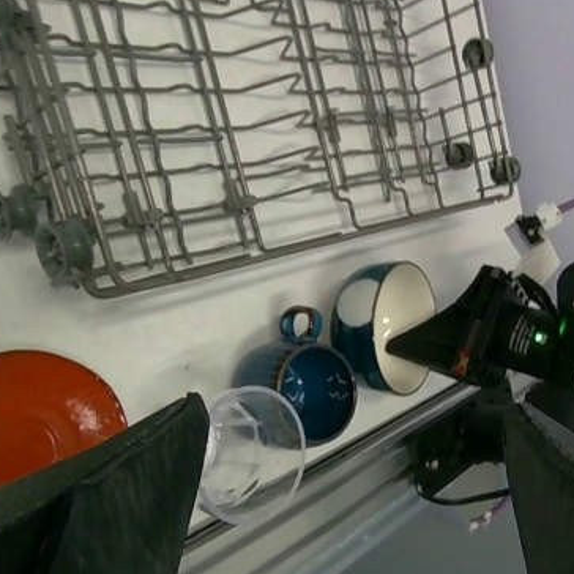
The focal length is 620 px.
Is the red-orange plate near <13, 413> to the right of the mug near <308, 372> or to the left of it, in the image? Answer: Left.
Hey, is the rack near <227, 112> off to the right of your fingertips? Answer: No.
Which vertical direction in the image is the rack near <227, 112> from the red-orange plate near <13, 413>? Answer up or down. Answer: Up.
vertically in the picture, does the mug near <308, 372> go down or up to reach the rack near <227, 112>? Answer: Up.
